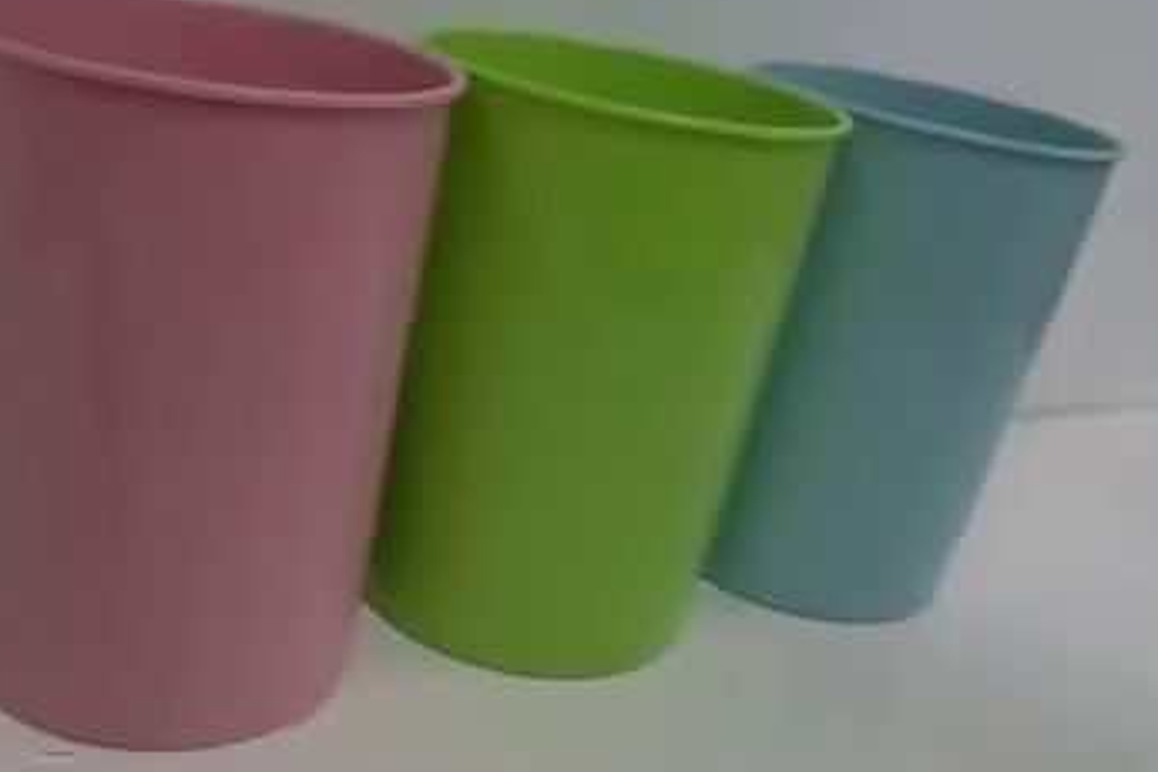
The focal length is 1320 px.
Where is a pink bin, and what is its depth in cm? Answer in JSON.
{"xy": [179, 310], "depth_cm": 37.1}
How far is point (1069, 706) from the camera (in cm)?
56.4
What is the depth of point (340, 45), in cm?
47.1
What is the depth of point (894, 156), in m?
0.51
